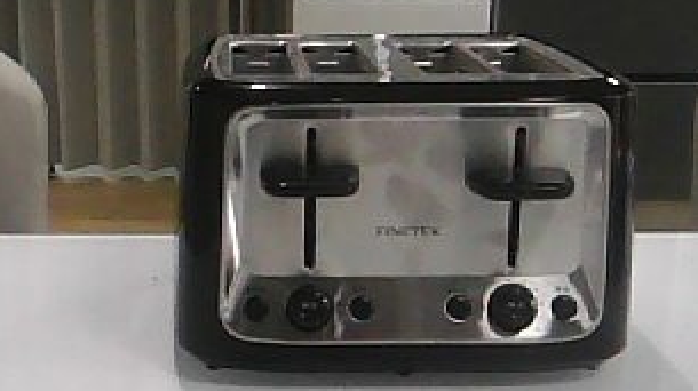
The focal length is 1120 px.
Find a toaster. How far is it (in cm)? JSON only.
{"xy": [406, 204], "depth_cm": 62.8}
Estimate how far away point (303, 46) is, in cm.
77.8
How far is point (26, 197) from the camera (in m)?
1.66
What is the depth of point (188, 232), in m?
0.64
